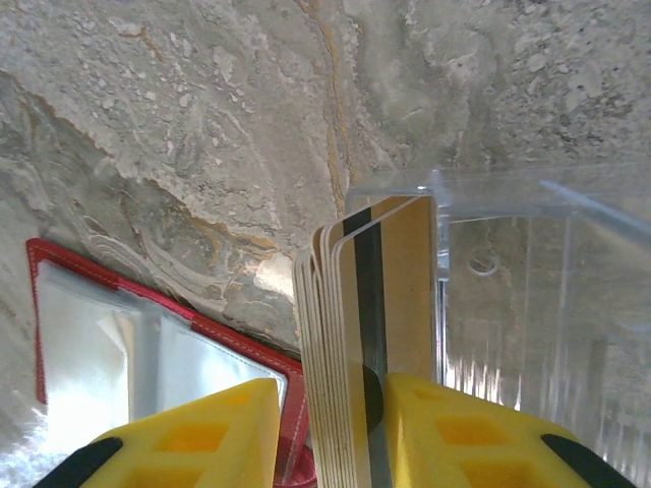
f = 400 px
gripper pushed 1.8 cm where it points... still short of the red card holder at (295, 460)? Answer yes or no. Yes
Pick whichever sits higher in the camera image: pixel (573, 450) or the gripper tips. In the camera image, the gripper tips appear higher than pixel (573, 450).
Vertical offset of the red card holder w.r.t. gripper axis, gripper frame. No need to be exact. To line the gripper up with the red card holder in its own frame, it must move 8 cm down.
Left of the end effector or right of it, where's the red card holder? Compared with the jaws, the red card holder is off to the left.
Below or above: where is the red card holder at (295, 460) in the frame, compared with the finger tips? In the frame, the red card holder at (295, 460) is below the finger tips.
